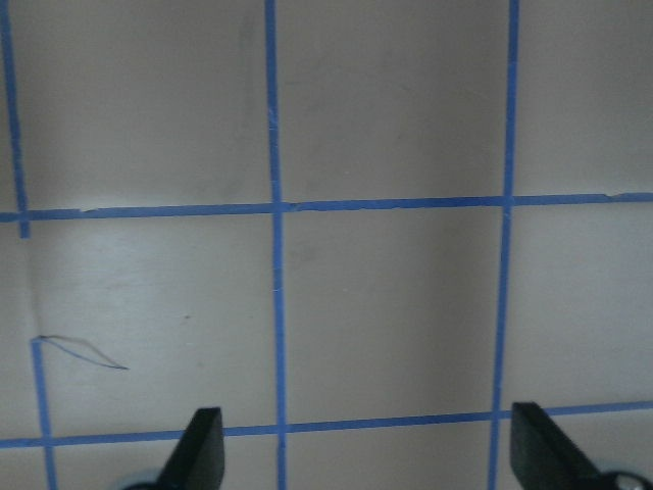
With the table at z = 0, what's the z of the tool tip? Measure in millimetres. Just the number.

330

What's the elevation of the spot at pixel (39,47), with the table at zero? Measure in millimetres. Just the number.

0

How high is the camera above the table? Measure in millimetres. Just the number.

477

